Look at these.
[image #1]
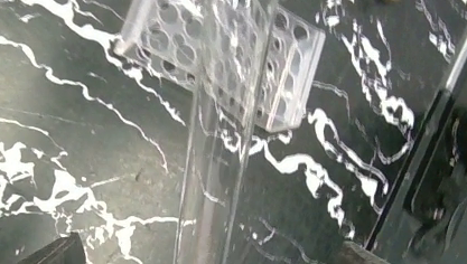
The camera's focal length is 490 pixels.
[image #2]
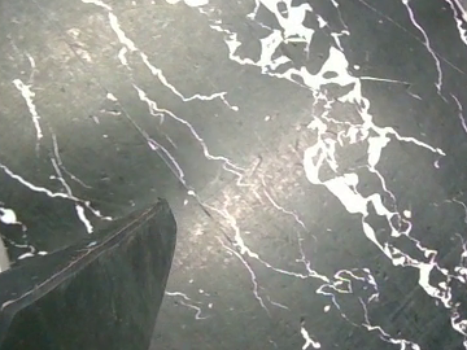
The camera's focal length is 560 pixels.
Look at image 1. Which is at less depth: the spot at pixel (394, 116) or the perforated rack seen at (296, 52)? perforated rack seen at (296, 52)
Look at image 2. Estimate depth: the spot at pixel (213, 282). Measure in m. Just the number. 0.297
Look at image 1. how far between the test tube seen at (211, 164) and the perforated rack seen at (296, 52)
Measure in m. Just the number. 0.102
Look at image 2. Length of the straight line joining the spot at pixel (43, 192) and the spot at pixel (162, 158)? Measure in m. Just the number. 0.054
